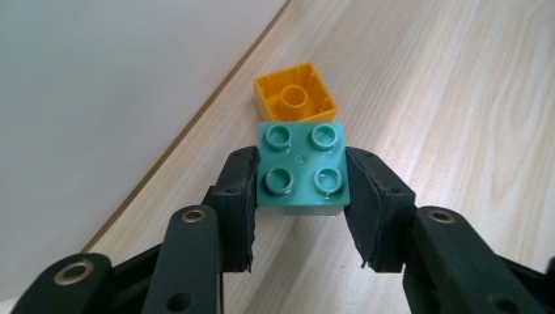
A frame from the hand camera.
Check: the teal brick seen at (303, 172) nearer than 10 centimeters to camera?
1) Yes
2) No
1
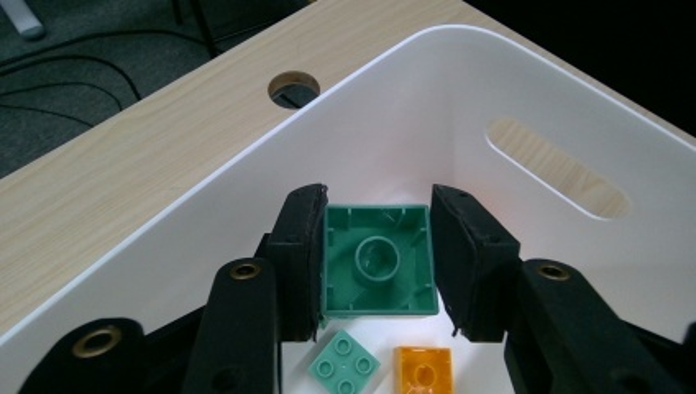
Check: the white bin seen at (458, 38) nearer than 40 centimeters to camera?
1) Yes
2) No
1
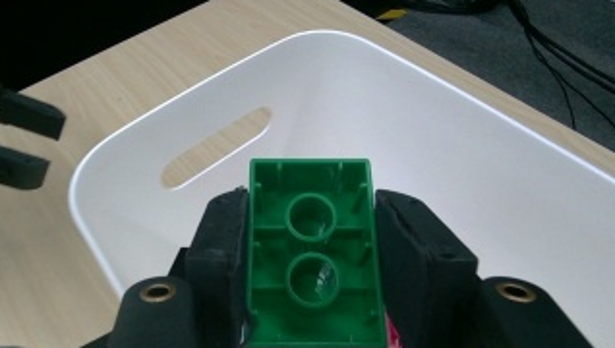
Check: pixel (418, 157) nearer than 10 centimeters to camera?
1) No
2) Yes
1
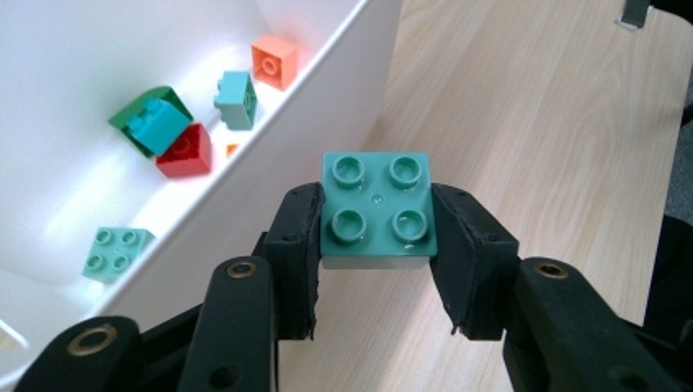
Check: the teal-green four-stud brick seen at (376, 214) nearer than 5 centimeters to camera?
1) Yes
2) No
2
